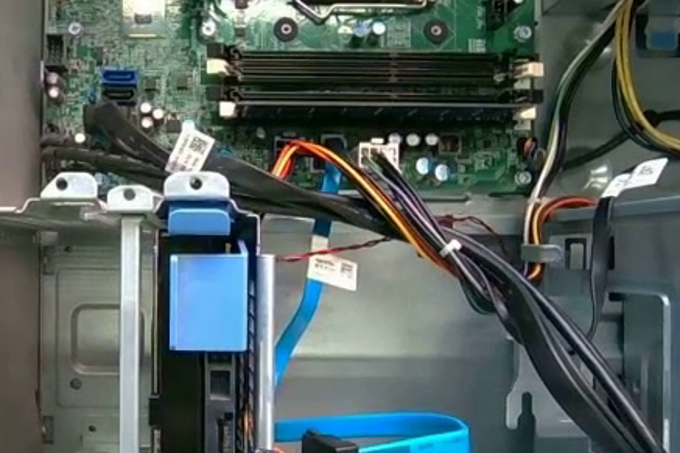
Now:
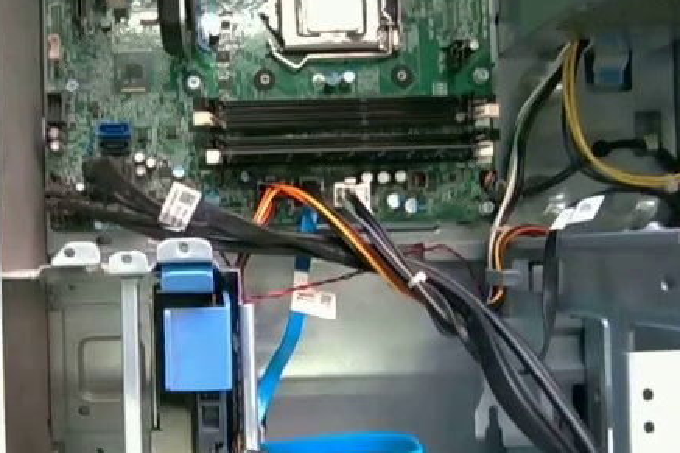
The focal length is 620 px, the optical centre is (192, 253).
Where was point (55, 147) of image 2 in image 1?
[54, 93]
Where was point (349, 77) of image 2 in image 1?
[378, 29]
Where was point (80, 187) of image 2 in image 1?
[79, 138]
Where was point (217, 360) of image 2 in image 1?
[229, 316]
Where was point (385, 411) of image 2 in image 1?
[402, 397]
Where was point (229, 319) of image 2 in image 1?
[245, 270]
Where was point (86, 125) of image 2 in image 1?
[89, 72]
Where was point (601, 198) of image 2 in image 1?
[663, 161]
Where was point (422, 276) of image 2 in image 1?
[456, 244]
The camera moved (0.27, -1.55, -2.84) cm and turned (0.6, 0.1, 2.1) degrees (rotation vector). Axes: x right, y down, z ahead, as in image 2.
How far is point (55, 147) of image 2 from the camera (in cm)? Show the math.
In image 1: (54, 93)
Lens distortion: small
With the camera's turn undone = (54, 93) rotated by (-0.6, -0.1, -2.1) degrees = (48, 105)
Parallax in y = 105 - 147 = -42 px
Pixels from centre = 105 - 253 = -148 px
Depth = (focal length * move down - pixels from centre * move ahead) / parallax = (620 * (-1.55) - (-148) * (-2.84)) / (-42) = (-961 - 420.32) / (-42) = -1381.32 / (-42) = 32.9 cm
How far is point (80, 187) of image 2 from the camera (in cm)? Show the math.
In image 1: (79, 138)
Lens distortion: small
With the camera's turn undone = (79, 138) rotated by (-0.6, -0.1, -2.1) degrees = (74, 149)
Parallax in y = 149 - 187 = -38 px
Pixels from centre = 149 - 253 = -104 px
Depth = (focal length * move down - pixels from centre * move ahead) / parallax = (620 * (-1.55) - (-104) * (-2.84)) / (-38) = (-961 - 295.36) / (-38) = -1256.36 / (-38) = 33.1 cm
